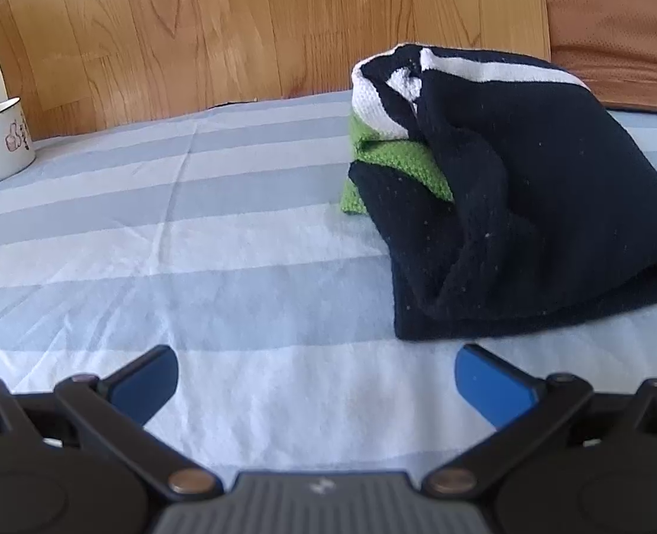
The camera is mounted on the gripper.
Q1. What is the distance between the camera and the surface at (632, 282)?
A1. 195 mm

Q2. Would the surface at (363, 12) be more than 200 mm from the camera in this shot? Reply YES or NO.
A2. YES

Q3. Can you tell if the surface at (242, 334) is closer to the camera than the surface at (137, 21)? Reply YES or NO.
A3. YES

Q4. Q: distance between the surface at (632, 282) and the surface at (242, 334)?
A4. 204 mm

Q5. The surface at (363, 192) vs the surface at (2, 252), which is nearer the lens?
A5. the surface at (363, 192)

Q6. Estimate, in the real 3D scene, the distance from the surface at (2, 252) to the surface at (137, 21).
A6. 333 mm

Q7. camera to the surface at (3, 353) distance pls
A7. 211 mm

